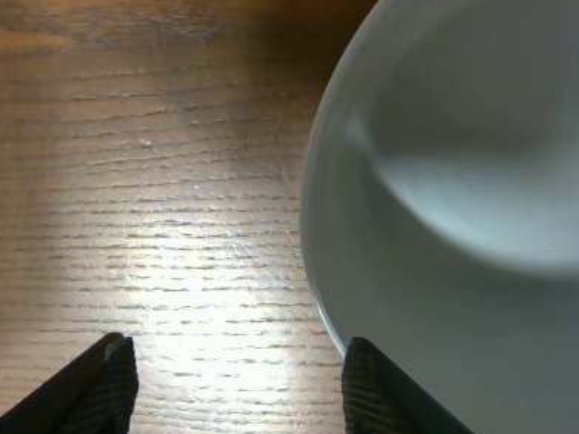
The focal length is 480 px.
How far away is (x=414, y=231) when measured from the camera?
142 mm

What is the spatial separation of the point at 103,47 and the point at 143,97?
0.056 feet

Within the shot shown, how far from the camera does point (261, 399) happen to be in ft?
0.542

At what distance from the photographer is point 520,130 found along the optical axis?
0.133m

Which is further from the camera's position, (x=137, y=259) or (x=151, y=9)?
(x=137, y=259)

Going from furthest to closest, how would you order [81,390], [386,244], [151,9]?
[386,244]
[151,9]
[81,390]

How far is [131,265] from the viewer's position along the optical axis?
0.148 metres

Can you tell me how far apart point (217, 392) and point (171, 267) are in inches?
1.92

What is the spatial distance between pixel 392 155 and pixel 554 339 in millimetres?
70

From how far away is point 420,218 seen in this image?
14.1 centimetres

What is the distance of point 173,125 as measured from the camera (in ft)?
0.434

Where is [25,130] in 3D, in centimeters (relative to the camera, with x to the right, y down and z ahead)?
(-7.8, -2.6, 13.2)

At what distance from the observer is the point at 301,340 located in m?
0.157

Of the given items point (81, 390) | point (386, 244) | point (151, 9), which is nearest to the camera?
point (81, 390)

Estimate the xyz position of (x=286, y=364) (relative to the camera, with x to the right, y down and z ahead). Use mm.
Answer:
(-1, 48, 160)

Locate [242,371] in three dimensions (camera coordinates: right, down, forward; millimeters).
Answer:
(-16, 52, 161)

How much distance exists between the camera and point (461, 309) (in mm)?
148

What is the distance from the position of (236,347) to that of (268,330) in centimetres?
1.3

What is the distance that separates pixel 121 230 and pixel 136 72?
0.157ft

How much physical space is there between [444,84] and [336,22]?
0.032 metres

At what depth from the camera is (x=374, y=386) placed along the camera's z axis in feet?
0.275

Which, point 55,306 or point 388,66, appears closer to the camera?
point 388,66

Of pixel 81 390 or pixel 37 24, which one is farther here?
pixel 37 24
